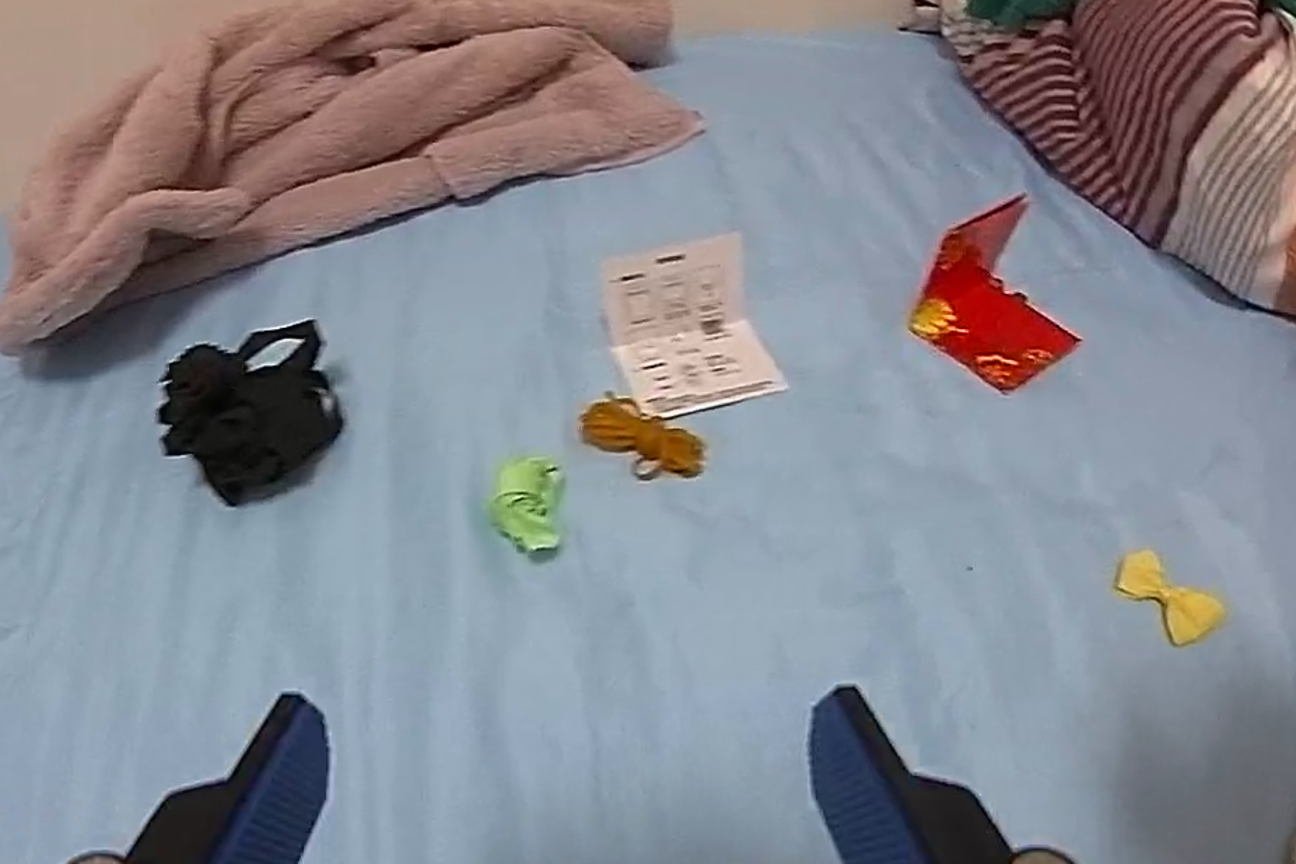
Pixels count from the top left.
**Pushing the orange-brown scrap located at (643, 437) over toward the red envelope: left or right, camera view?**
right

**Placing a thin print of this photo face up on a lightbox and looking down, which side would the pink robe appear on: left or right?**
left

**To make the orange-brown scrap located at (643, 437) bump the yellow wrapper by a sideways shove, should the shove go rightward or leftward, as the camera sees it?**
rightward

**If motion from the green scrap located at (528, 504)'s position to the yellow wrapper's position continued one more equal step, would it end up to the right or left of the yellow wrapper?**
right

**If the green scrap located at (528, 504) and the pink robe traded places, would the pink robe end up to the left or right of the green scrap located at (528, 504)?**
right

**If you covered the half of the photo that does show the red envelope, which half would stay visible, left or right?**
left

